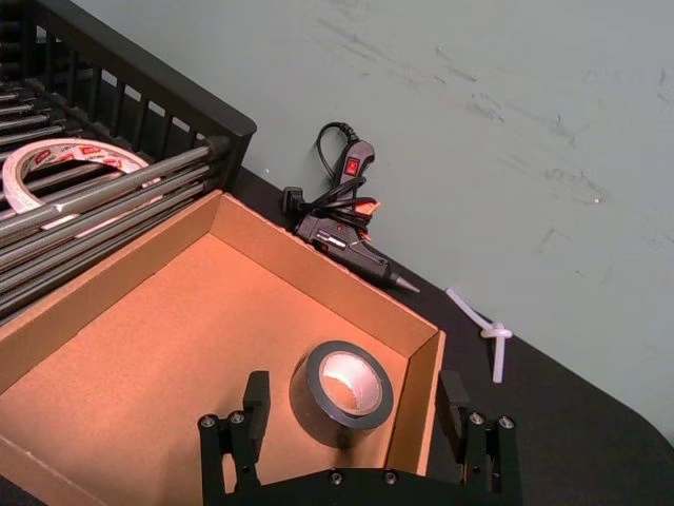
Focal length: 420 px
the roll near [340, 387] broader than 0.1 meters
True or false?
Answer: False.
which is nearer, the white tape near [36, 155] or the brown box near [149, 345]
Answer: The brown box is closer to the camera.
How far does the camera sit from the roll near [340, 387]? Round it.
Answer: Depth: 27 centimeters.
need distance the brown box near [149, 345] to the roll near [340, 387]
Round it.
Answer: Close to 12 centimeters.
